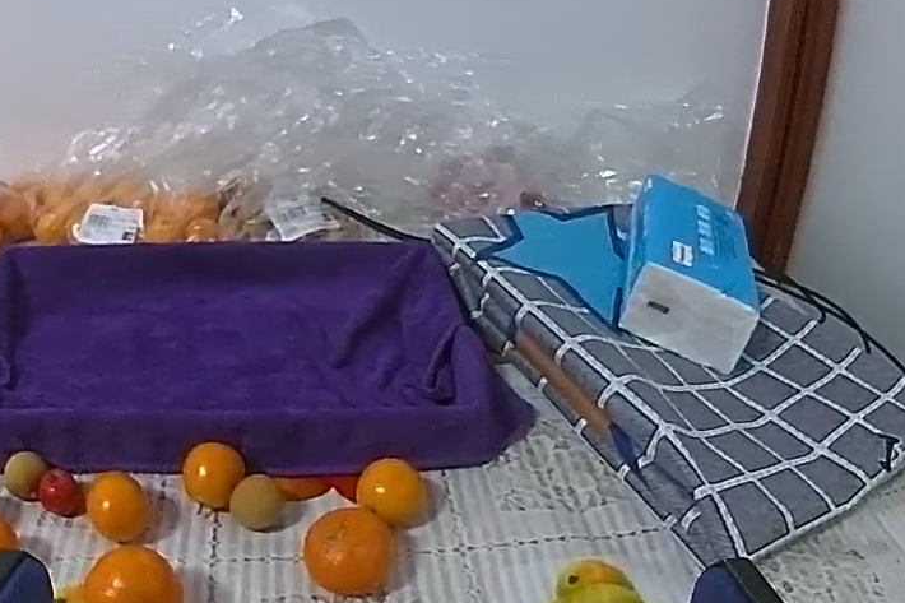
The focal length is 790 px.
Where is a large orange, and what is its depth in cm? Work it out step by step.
Pixel: (346, 550)
Edge pixels: (302, 552), (394, 552)
Size in the image = 394 − 302 = 92 px
Physical size ≈ 4.2 cm
Distance from the camera = focal length × physical size / size in the image = 790 × 4.2 / 92 = 36.1 cm
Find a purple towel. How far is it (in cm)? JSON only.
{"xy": [318, 360], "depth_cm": 49.9}
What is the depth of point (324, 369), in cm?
49.0
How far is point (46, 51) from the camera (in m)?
0.638
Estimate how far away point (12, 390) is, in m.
0.456
